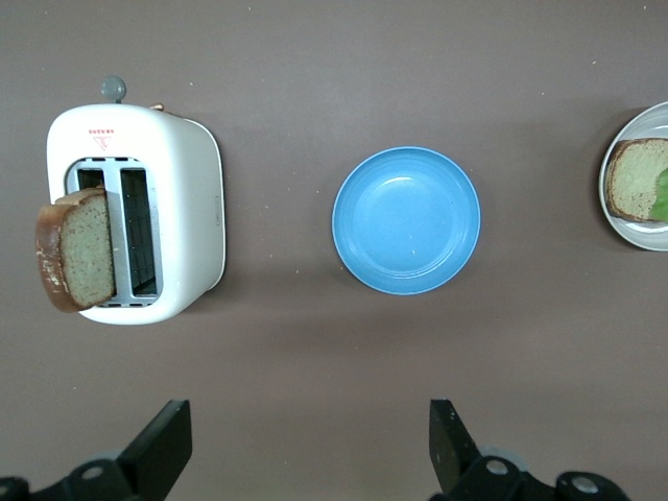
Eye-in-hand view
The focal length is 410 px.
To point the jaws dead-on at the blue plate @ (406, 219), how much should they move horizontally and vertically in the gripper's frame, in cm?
10.4cm right and 7.6cm up
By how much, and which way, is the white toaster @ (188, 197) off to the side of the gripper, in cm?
14.3cm left
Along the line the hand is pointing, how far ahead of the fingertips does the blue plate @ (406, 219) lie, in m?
about 0.397m
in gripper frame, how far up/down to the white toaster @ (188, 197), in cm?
9.9cm up
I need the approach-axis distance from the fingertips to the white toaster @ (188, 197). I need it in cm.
about 26.0cm
